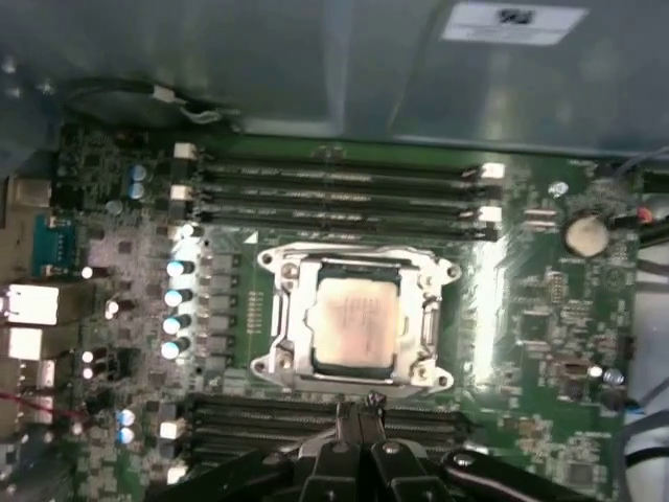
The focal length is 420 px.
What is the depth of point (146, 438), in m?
0.217
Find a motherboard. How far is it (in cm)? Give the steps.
Location: (279, 279)
Edges: (82, 314), (630, 338)
Span in the image = √((630 - 82)² + (338 - 314)²) = 549 px
Physical span ≈ 28.2 cm
Depth = focal length × physical span / span in the image = 420 × 28.2 / 549 = 21.6 cm
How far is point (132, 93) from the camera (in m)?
0.166
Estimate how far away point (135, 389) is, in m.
0.217
